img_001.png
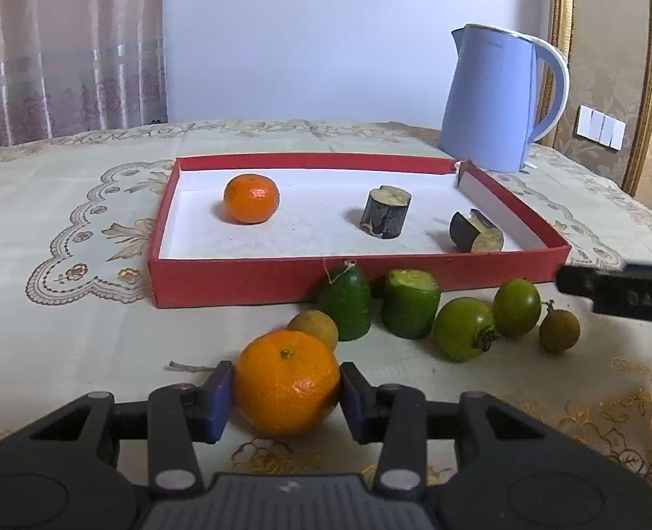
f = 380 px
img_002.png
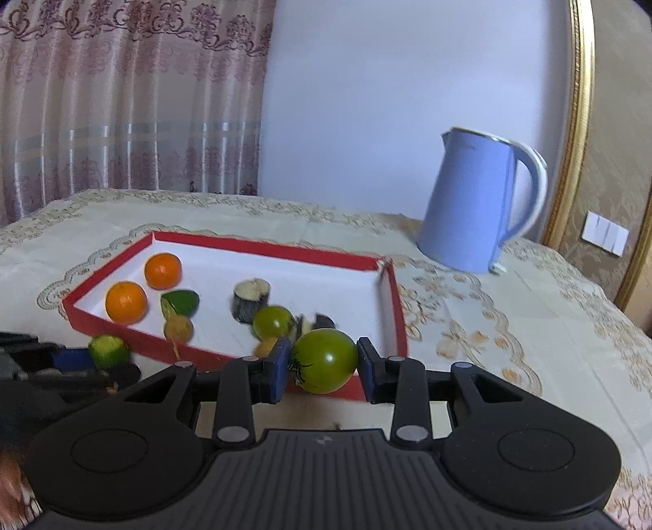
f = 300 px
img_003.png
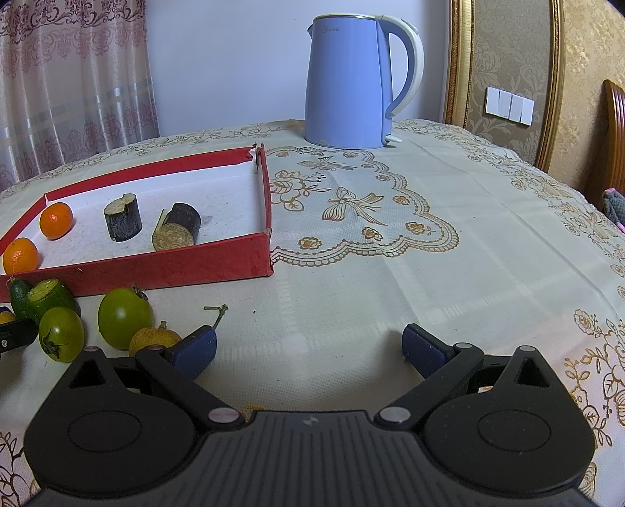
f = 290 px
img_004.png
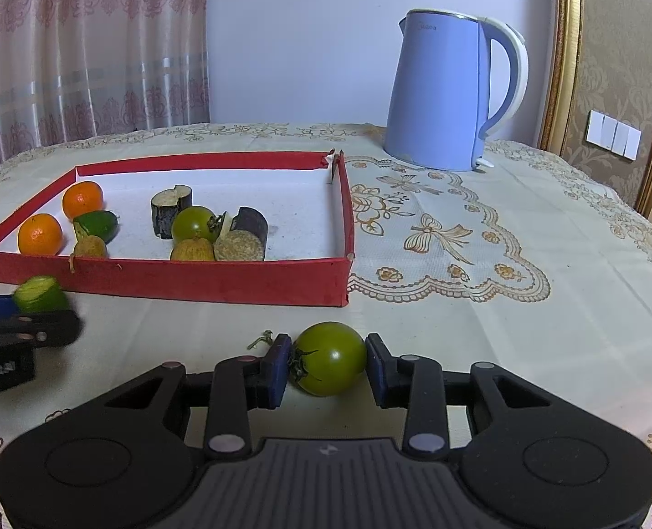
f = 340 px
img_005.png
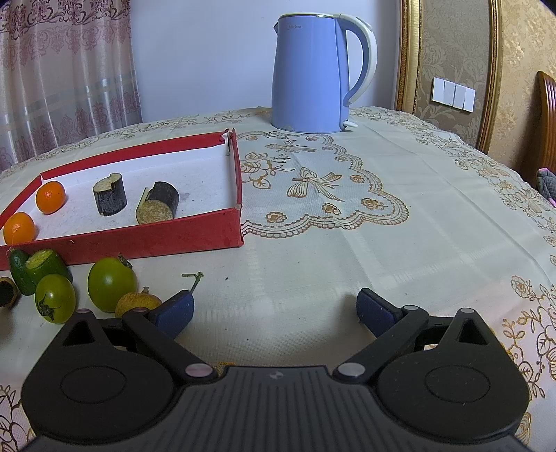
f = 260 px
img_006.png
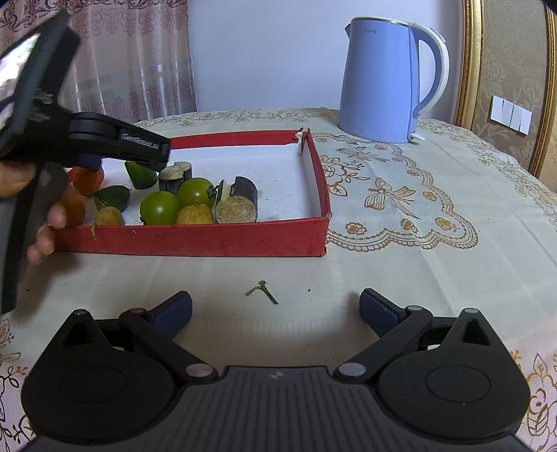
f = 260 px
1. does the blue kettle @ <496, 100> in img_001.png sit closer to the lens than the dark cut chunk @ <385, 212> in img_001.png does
No.
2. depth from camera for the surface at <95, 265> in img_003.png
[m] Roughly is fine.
0.16 m.
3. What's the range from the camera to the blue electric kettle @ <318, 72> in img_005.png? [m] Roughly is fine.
0.39 m.
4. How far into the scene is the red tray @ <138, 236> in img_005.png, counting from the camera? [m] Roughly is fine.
0.17 m.
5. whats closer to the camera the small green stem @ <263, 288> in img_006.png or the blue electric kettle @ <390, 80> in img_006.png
The small green stem.
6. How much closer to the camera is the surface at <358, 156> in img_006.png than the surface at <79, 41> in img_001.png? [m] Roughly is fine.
0.43 m.
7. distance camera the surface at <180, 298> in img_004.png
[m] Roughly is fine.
0.20 m.
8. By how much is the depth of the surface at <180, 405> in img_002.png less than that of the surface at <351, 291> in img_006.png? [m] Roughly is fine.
0.10 m.
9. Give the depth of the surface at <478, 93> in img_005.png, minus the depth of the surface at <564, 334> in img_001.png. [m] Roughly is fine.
0.42 m.
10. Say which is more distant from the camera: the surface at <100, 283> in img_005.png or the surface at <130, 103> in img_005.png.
The surface at <130, 103> in img_005.png.
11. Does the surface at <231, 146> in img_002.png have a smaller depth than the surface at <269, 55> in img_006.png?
No.
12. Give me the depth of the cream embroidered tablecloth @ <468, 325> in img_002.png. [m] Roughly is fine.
0.33 m.
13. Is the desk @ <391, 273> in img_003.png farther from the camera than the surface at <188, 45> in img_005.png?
No.
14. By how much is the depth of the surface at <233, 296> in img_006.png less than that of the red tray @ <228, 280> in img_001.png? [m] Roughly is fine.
0.05 m.
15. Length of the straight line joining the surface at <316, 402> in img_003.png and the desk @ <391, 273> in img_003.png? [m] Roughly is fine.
0.11 m.
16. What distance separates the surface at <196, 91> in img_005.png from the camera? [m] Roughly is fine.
1.05 m.
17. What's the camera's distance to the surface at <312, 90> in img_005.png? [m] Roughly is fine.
0.40 m.
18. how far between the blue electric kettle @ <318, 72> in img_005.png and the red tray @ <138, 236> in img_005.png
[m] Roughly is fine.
0.39 m.
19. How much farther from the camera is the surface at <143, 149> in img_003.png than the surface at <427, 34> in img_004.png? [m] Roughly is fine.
0.13 m.
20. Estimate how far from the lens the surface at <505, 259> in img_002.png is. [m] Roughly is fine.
0.54 m.
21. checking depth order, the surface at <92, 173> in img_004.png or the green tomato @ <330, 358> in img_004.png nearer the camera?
The green tomato @ <330, 358> in img_004.png.
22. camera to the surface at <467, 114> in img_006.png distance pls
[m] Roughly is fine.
0.64 m.
